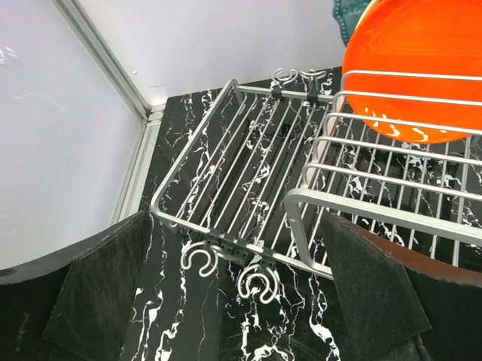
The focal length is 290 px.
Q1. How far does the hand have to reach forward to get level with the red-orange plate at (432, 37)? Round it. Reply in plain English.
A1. That'd be 0.19 m.

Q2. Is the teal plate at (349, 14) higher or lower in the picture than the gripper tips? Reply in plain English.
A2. In the picture, the teal plate at (349, 14) appears higher than the gripper tips.

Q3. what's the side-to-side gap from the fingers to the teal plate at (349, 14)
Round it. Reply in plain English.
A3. It comes to 0.11 m to the right.

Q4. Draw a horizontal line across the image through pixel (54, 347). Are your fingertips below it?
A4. No.

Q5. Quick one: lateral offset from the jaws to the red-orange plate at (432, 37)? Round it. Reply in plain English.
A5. Best guess: 0.17 m to the right.

